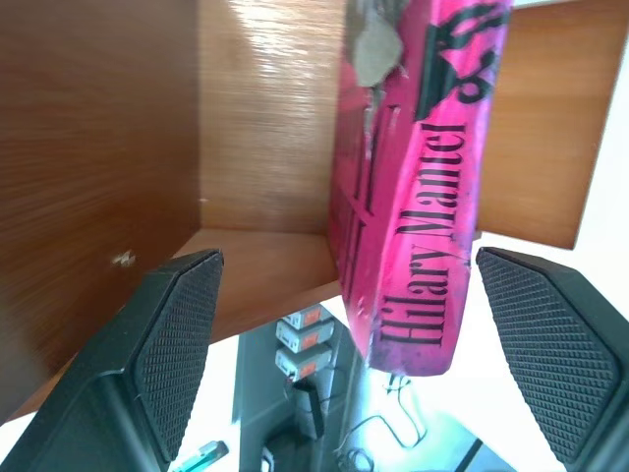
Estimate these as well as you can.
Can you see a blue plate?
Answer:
no
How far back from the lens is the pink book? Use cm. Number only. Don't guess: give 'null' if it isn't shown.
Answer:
10.3
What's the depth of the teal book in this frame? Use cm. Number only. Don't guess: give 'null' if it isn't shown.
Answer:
null
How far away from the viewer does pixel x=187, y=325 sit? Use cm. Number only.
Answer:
7.9
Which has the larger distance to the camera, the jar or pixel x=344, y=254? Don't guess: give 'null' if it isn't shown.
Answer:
null
